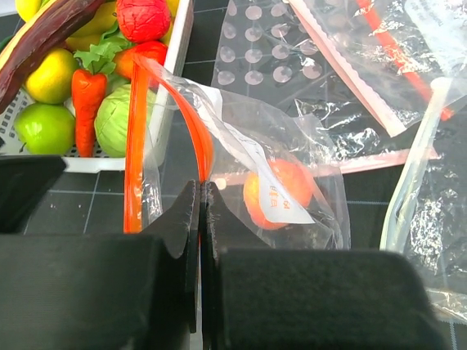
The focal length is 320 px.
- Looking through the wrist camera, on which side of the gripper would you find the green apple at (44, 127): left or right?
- left
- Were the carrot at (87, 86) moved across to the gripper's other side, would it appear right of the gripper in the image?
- yes
